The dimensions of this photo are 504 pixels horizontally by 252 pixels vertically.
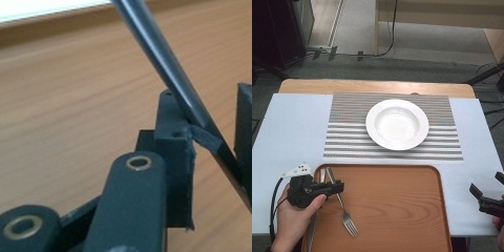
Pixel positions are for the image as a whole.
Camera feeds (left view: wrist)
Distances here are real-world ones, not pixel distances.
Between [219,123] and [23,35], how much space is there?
10.6 centimetres

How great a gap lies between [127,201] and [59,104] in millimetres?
90

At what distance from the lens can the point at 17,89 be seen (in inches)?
5.54

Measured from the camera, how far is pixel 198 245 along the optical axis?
0.137m

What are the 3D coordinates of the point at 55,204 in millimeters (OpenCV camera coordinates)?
(-24, 28, 124)

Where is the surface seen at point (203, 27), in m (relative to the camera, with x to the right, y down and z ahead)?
(0.052, -0.066, 0.214)

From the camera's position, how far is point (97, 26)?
6.83 inches

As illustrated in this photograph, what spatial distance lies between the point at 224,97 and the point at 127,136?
0.236ft

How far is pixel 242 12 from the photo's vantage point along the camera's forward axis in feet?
0.805

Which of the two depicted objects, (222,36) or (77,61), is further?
(222,36)

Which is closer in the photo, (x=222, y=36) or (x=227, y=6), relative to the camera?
(x=222, y=36)

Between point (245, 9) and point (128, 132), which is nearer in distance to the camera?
point (128, 132)

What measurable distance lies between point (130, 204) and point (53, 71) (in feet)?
0.338

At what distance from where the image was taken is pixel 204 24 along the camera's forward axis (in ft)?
0.710

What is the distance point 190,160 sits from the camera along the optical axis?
7.9 centimetres

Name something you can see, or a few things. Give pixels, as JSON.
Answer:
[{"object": "knife", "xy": [151, 41]}]

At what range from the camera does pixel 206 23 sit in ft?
0.714

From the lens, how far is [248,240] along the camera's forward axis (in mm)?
146
